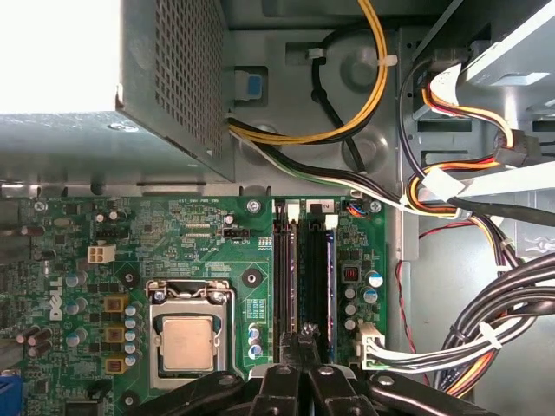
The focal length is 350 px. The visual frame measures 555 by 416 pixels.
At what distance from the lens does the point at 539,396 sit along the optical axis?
0.723 feet

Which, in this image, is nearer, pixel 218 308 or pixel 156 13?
pixel 156 13

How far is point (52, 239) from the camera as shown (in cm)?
21.1

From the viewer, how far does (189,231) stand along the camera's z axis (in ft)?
0.685

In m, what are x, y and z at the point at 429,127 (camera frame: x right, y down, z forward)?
(0.094, -0.052, 0.210)

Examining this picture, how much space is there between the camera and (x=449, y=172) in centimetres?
15.8

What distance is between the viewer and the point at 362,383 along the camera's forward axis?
10.3 cm

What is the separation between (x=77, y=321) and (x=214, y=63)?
17.2cm

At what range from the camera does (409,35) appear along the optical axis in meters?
0.210

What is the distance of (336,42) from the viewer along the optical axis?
0.218m

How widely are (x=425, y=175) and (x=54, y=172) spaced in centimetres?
17.3

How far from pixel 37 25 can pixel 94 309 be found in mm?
183

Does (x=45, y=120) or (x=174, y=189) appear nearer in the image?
(x=45, y=120)

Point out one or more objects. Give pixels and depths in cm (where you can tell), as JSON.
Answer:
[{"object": "silver square processor", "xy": [188, 342], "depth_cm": 20.2}, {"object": "bundled coloured wires", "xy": [486, 337]}, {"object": "green motherboard", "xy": [199, 235], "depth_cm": 20.8}]

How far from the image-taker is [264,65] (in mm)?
219

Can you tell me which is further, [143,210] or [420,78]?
[143,210]

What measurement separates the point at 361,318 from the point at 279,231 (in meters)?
0.068

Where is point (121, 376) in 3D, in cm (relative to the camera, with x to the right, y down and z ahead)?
(-9.4, 10.0, 20.7)
